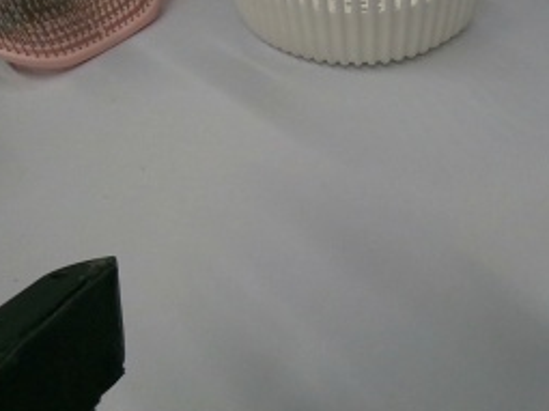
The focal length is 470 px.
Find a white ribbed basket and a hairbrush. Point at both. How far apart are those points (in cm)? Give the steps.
White ribbed basket: at (336, 20), depth: about 22.5 cm
Hairbrush: at (54, 22), depth: about 29.8 cm
Difference across the image: about 17.8 cm
Depth difference = 29.8 - 22.5 = 7.3 cm
Total distance = sqrt(difference across the image^2 + depth difference^2) = sqrt(17.8^2 + 7.3^2) = 19.2 cm
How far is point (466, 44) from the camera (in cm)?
24.7
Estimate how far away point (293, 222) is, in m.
0.190
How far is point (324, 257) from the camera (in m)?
0.178
